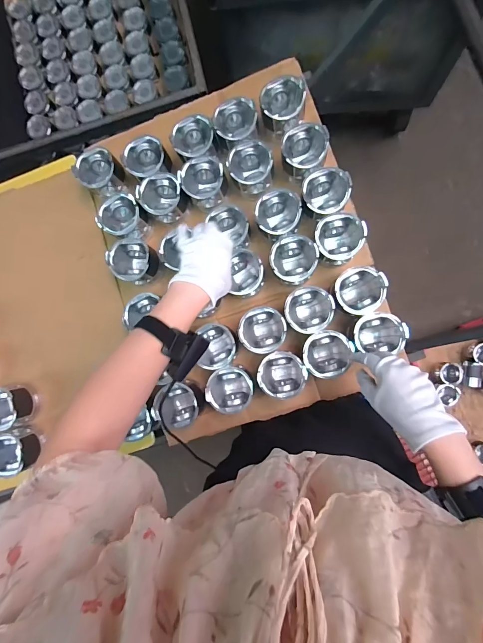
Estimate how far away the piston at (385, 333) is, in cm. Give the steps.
Opposite edges: (353, 333), (409, 333)
Actual span ~ 10.0 cm
Span in the image = 409 - 353 = 56 px
Focal length ~ 330 px
Depth = focal length * actual span / span in the image = 330 * 10.0 / 56 = 58.9 cm
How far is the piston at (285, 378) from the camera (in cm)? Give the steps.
Opposite edges: (256, 375), (308, 375)
Actual span ~ 9.6 cm
Span in the image = 308 - 256 = 52 px
Depth = focal length * actual span / span in the image = 330 * 9.6 / 52 = 60.9 cm
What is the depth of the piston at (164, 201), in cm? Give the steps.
Opposite edges: (136, 199), (186, 199)
Actual span ~ 10.0 cm
Span in the image = 186 - 136 = 50 px
Depth = focal length * actual span / span in the image = 330 * 10.0 / 50 = 66.0 cm
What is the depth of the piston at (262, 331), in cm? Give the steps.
Opposite edges: (237, 330), (287, 330)
Actual span ~ 9.2 cm
Span in the image = 287 - 237 = 50 px
Depth = focal length * actual span / span in the image = 330 * 9.2 / 50 = 60.7 cm
